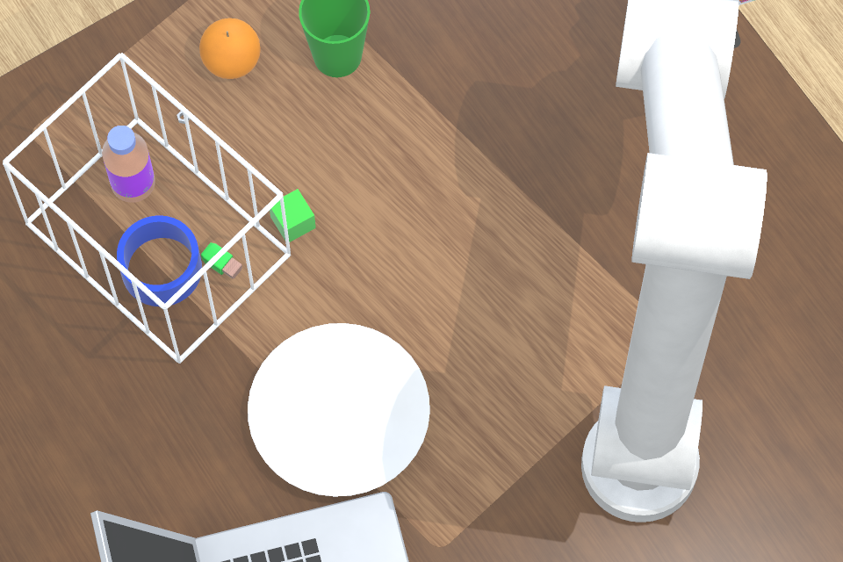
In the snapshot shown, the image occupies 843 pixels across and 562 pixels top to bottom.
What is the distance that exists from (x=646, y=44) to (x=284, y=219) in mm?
549

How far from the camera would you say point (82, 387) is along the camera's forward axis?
287.5 cm

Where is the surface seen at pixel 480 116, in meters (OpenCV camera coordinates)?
(0.069, -0.191, 2.994)

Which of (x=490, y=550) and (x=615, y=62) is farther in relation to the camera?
(x=615, y=62)

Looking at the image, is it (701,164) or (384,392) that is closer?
(701,164)

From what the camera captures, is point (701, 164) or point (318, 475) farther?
point (318, 475)

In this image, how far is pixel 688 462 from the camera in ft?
8.838

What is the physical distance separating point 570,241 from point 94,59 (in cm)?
59.8

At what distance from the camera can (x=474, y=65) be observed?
9.900ft

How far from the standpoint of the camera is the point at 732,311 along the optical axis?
290.6 centimetres

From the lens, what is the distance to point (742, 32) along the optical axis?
3.032 m

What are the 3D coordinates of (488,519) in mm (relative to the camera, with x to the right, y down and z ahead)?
(73, 260, 2819)

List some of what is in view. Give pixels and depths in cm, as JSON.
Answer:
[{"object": "plate", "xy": [338, 409], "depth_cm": 286.1}, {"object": "cup", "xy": [335, 33], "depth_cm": 302.5}]

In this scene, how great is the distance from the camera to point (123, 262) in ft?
9.440

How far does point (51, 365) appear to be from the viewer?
2885 mm

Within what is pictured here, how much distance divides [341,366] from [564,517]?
0.300 m

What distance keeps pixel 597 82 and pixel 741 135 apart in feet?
0.585

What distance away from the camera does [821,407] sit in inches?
112.80
